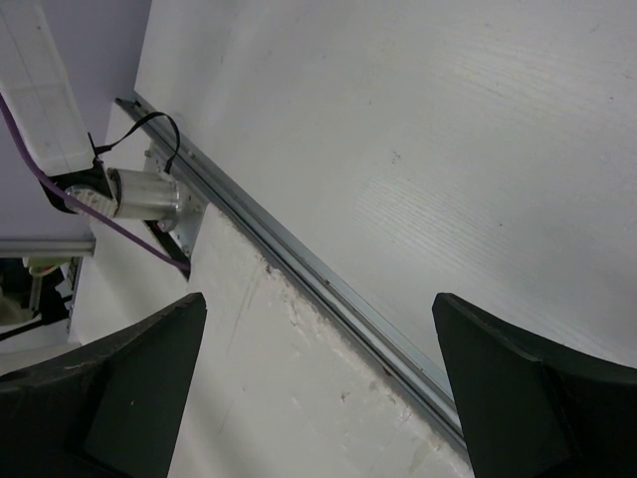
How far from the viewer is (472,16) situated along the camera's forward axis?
0.859ft

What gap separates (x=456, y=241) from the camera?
0.884 feet

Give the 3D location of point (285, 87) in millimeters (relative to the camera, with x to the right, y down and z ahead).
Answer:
(-39, -156, 394)

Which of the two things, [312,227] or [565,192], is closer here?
[565,192]

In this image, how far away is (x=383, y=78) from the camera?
31.2 cm

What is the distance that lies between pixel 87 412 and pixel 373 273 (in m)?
0.26

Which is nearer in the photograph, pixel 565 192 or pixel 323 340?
pixel 565 192

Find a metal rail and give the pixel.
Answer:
[328, 289]

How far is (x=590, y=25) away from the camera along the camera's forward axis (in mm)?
215

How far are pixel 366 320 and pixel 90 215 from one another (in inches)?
13.83

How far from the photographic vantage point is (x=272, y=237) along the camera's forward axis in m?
0.41

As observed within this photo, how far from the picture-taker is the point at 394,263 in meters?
0.30

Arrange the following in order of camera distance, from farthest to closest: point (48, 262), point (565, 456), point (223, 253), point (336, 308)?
point (48, 262)
point (223, 253)
point (336, 308)
point (565, 456)

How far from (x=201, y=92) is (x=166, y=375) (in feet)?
1.57

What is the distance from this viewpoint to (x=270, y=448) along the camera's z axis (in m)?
0.41

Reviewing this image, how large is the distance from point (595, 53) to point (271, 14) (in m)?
0.32

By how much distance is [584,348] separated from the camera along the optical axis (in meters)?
0.22

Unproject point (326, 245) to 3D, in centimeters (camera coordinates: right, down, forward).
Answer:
(0.3, 0.3, 35.6)
